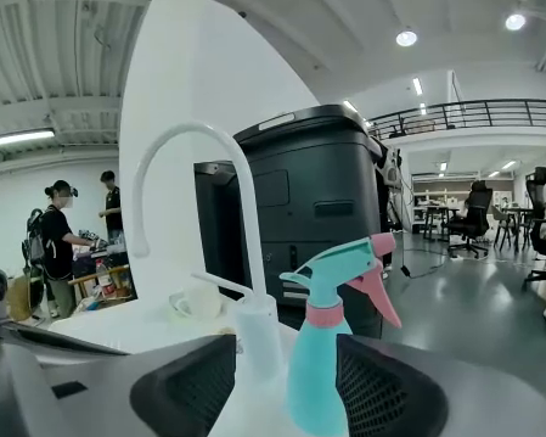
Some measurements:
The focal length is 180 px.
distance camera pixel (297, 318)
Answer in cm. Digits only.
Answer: 59
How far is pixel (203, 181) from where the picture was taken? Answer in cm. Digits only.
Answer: 96
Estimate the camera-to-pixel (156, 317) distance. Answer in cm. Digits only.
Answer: 37
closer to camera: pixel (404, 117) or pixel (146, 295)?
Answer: pixel (146, 295)
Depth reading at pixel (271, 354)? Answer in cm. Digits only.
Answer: 20
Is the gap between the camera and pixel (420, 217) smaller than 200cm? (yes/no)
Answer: no
